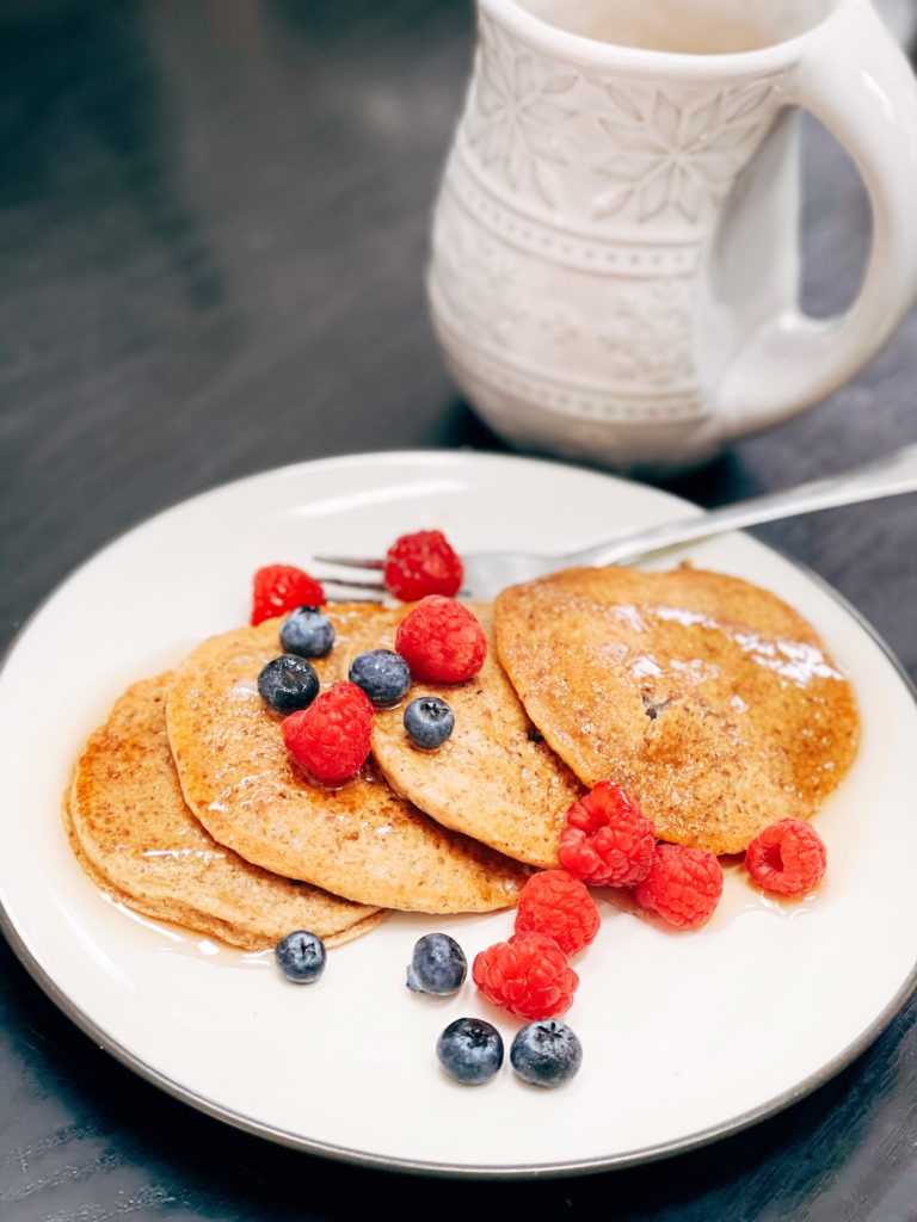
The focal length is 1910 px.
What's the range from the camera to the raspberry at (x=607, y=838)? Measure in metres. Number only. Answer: 0.396
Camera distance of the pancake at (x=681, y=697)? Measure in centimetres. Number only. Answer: 43.0
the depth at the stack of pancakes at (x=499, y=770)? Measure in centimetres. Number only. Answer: 41.4
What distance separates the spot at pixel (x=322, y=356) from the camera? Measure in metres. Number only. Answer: 0.584
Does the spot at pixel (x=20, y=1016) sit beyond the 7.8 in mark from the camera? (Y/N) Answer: Y.
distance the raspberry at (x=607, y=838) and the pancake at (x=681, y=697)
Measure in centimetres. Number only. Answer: 4.8
